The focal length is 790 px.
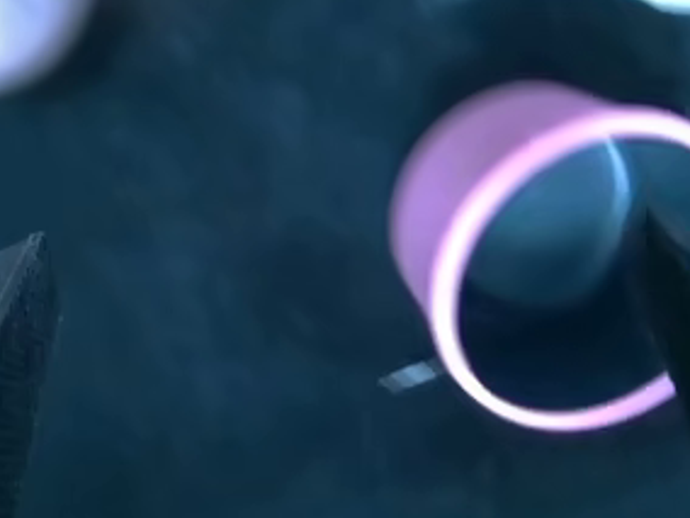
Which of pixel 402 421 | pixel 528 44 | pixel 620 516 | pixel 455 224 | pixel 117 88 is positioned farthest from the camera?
pixel 620 516

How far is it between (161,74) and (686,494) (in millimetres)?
258

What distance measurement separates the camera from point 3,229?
0.22 meters

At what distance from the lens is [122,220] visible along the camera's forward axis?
8.94 inches

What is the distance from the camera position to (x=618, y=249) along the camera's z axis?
26.8 centimetres

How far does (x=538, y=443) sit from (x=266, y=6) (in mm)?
183

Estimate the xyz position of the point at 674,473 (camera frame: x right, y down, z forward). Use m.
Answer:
(0.128, 0.084, 0.315)

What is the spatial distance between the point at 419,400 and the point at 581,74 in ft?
0.39

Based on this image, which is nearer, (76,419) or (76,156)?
(76,156)

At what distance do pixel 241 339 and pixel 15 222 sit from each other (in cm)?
7.8

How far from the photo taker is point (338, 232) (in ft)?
0.80

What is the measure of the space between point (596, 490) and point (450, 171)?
165 millimetres

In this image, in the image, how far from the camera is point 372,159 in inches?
9.34

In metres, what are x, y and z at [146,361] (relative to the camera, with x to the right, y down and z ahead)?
(-0.063, 0.033, 0.246)

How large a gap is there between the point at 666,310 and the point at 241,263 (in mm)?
147

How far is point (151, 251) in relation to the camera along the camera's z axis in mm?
233

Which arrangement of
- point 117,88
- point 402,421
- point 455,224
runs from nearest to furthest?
1. point 455,224
2. point 117,88
3. point 402,421

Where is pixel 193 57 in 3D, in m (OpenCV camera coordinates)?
(-0.042, -0.055, 0.215)

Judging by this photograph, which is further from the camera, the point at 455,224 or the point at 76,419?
the point at 76,419

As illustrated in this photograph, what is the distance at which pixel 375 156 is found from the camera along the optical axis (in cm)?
23.7

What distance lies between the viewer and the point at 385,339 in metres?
0.26

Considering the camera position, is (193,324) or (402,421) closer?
(193,324)

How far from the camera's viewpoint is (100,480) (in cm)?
25.8
